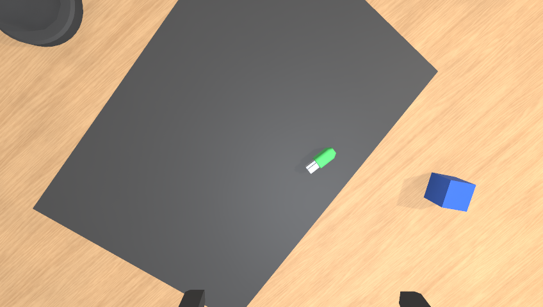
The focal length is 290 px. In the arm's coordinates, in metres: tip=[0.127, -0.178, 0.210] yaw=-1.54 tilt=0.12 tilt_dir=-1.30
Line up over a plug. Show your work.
Plug: pixel (321, 159)
Going straight down, the gripper lands at: (249, 138)
Offset right in the image ≈ 0.093 m
Offset up in the image ≈ -0.027 m
Image right, in the arm's axes = (cos(yaw), sin(yaw)) = (cos(-1.54), sin(-1.54)) = (0.031, -1.000)
Image up, in the arm's axes = (-sin(yaw), cos(yaw)) = (1.000, 0.031)
Move = offset right × image right + offset up × image up = 0.093 × (0.031, -1.000) + (-0.027) × (1.000, 0.031) = (-0.024, -0.094) m
New position = tip + move = (0.127, -0.178) + (-0.024, -0.094) = (0.103, -0.272) m
Distance to move = √((-0.024)² + (-0.094)²) = 0.097 m
Lined up before moving (within 0.02 m)? 0.097 ≥ 0.02, so no
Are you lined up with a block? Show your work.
Block: pixel (449, 192)
Going straight down, the gripper lands at: (249, 138)
Offset right in the image ≈ 0.265 m
Offset up in the image ≈ -0.068 m
Image right, in the arm's axes = (cos(yaw), sin(yaw)) = (cos(-1.54), sin(-1.54)) = (0.031, -1.000)
Image up, in the arm's axes = (-sin(yaw), cos(yaw)) = (1.000, 0.031)
Move = offset right × image right + offset up × image up = 0.265 × (0.031, -1.000) + (-0.068) × (1.000, 0.031) = (-0.060, -0.267) m
New position = tip + move = (0.127, -0.178) + (-0.060, -0.267) = (0.067, -0.445) m
Distance to move = √((-0.060)² + (-0.267)²) = 0.274 m
Lined up (within 0.02 m)? 0.274 ≥ 0.02, so no
